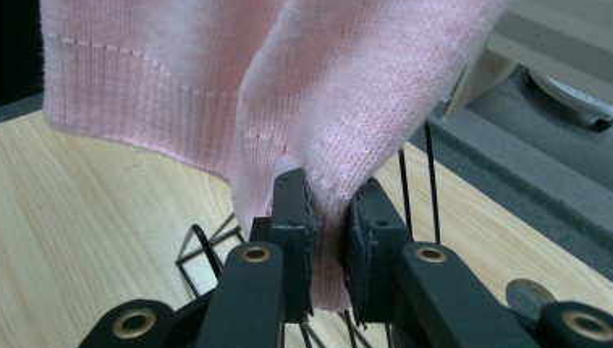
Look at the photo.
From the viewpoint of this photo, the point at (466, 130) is 144.3 cm away.
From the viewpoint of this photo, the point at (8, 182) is 37.4 cm away.
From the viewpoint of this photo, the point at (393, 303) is 7.8 cm away.
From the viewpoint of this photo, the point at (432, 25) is 7.9 cm away.
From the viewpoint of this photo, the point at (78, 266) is 31.7 cm away.
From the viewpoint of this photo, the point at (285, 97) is 11.5 cm away.
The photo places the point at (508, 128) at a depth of 146.8 cm.
